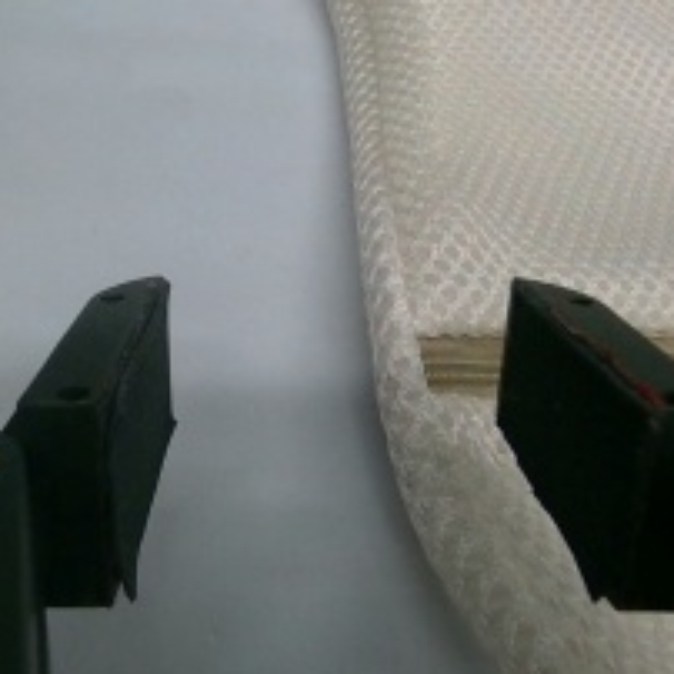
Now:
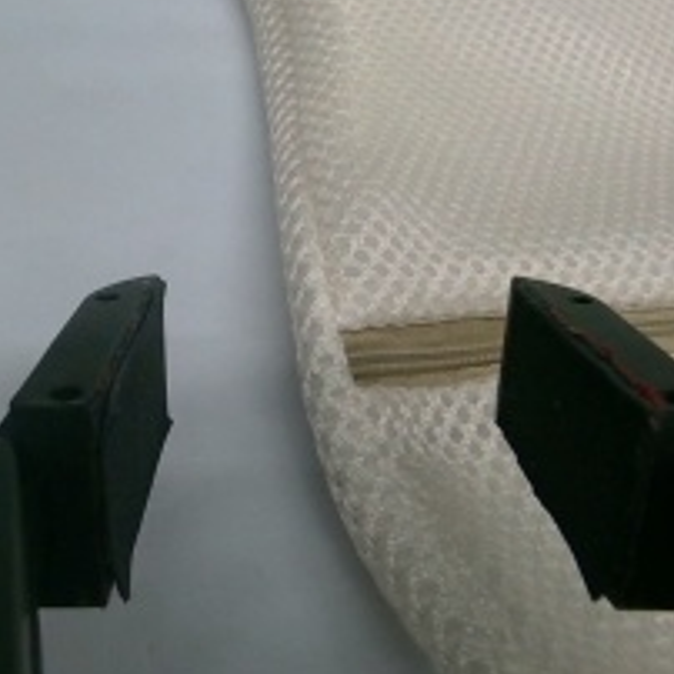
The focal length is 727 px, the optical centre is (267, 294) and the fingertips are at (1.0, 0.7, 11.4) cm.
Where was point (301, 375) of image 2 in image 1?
[377, 377]
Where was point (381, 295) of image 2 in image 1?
[458, 305]
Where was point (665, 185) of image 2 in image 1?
out of view
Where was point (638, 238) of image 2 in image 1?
out of view
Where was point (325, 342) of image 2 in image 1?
[402, 345]
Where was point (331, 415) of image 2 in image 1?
[406, 417]
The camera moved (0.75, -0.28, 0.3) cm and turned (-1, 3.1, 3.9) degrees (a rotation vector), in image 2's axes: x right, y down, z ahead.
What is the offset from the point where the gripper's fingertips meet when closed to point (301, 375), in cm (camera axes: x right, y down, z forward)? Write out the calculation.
Match in image 1: (377, 377)
Lens distortion: small
With the camera's turn undone = (377, 377) rotated by (1, -3.1, -3.9) degrees = (342, 357)
Shift in x = 342 - 301 = 41 px
Pixels from centre = 342 - 267 = 75 px
Depth = (focal length · move right - pixels from centre · move ahead) / shift = (727 · 0.75 - 75 · 0.3) / 41 = (545.25 - 22.5) / 41 = 522.75 / 41 = 12.8 cm
Right of the camera = (x - centre x) · depth / focal length = (301 - 267) · 12.8 / 727 = 0.6 cm
Down from the camera = (y - centre y) · depth / focal length = (375 - 294) · 12.8 / 727 = 1.4 cm
From the fingertips = (right, down, depth) - fingertips = (0.6, 1.4, 12.8) - (1.0, 0.7, 11.4) = (-0.4, 0.7, 1.4) cm
Would closing now pinch that exact spot? maybe
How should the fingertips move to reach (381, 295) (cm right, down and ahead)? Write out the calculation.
Match in image 1: (458, 305)
Lens distortion: small
With the camera's turn undone = (458, 305) rotated by (1, -3.1, -3.9) degrees = (416, 281)
Shift in x = 416 - 381 = 35 px
Pixels from centre = 416 - 267 = 149 px
Depth = (focal length · move right - pixels from centre · move ahead) / shift = (727 · 0.75 - 149 · 0.3) / 35 = (545.25 - 44.7) / 35 = 500.55 / 35 = 14.3 cm
Right of the camera = (x - centre x) · depth / focal length = (381 - 267) · 14.3 / 727 = 2.2 cm
Down from the camera = (y - centre y) · depth / focal length = (295 - 294) · 14.3 / 727 = 0.0 cm
From the fingertips = (right, down, depth) - fingertips = (2.2, 0.0, 14.3) - (1.0, 0.7, 11.4) = (1.2, -0.7, 2.9) cm
Would closing now pinch that exact spot? no
